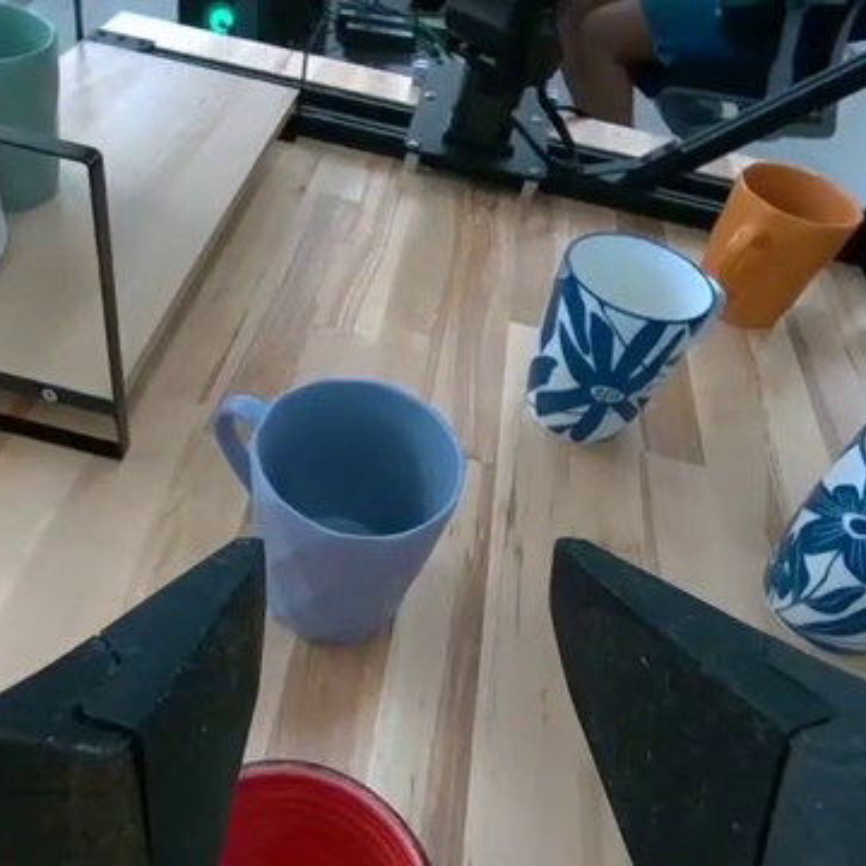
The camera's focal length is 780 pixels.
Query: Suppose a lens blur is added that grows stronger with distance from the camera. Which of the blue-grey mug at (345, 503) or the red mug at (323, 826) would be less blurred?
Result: the red mug
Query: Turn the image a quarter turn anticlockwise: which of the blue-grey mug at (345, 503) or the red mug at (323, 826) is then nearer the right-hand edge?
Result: the red mug
